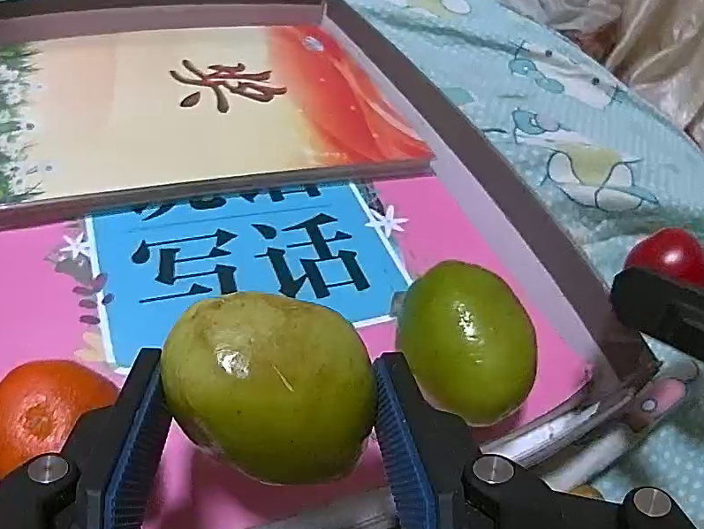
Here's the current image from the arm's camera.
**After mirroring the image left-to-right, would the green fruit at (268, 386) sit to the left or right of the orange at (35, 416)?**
Left

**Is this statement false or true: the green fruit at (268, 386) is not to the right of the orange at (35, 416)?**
False

